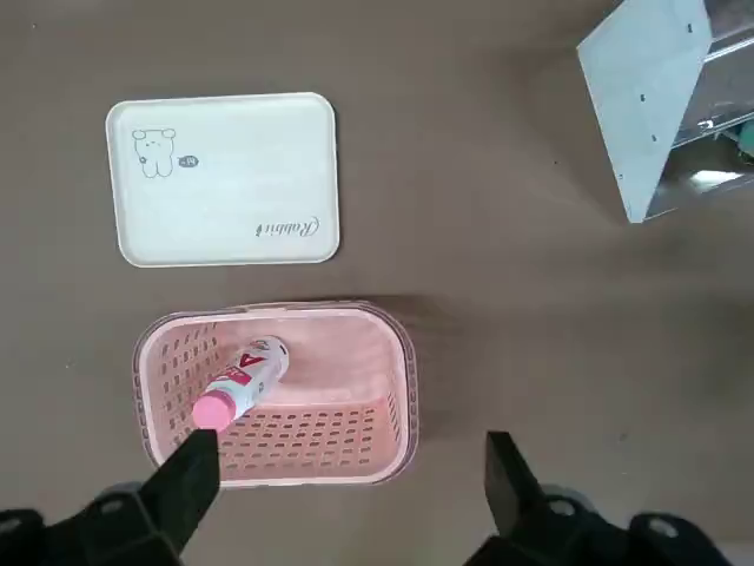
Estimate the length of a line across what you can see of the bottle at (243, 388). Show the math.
Actual size ~ 5.1 cm
Edge pixels: (225, 369), (257, 402)
Size in the image = sqrt((257 - 225)**2 + (402 - 369)**2) = 46 px
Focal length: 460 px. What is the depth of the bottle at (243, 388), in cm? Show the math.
Distance from the camera = focal length * actual size / size in the image = 460 * 5.1 / 46 = 51.0 cm
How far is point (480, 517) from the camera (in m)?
0.676
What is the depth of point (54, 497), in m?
0.699
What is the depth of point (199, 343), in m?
0.592
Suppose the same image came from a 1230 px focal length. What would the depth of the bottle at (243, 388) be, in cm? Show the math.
Distance from the camera = focal length * actual size / size in the image = 1230 * 5.1 / 46 = 136.4 cm
